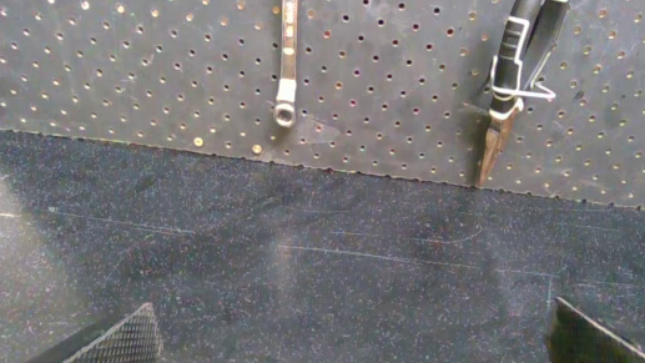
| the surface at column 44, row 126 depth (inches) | 14.5 |
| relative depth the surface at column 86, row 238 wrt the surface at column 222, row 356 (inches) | 2.3 |
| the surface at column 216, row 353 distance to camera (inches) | 8.7 |
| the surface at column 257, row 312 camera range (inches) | 9.5 |
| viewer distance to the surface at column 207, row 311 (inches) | 9.5 |
